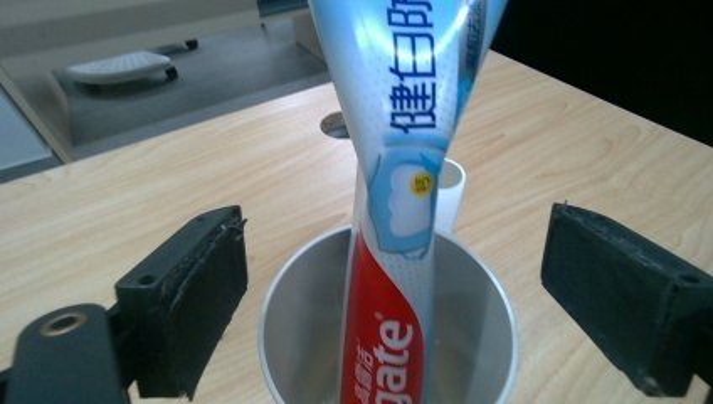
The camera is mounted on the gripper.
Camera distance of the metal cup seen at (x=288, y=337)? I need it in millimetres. ~123 mm.
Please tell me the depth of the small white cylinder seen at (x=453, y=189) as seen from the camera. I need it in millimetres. ~146 mm.
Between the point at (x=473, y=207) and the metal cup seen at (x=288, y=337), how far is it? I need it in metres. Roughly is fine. ~0.19 m.
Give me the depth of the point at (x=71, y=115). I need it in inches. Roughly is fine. ~59 in.
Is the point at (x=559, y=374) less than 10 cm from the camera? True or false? False.
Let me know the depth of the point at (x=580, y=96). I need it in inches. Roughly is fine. ~15 in.
